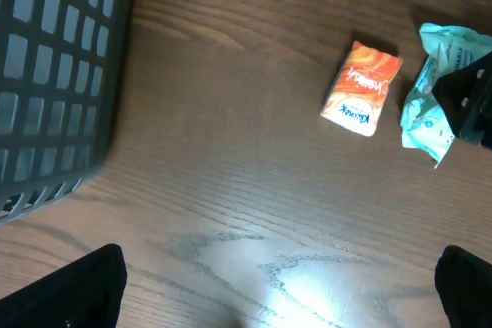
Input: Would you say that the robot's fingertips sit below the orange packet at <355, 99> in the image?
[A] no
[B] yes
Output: [B] yes
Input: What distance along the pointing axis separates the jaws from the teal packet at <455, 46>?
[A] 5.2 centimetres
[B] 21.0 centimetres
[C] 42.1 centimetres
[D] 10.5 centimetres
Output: [B] 21.0 centimetres
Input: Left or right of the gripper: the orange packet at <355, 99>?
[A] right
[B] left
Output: [A] right
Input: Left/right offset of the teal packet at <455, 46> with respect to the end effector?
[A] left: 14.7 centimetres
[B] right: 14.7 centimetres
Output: [B] right: 14.7 centimetres
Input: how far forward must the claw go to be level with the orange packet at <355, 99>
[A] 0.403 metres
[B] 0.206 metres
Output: [B] 0.206 metres
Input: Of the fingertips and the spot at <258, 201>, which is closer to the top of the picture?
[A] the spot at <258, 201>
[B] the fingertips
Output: [A] the spot at <258, 201>
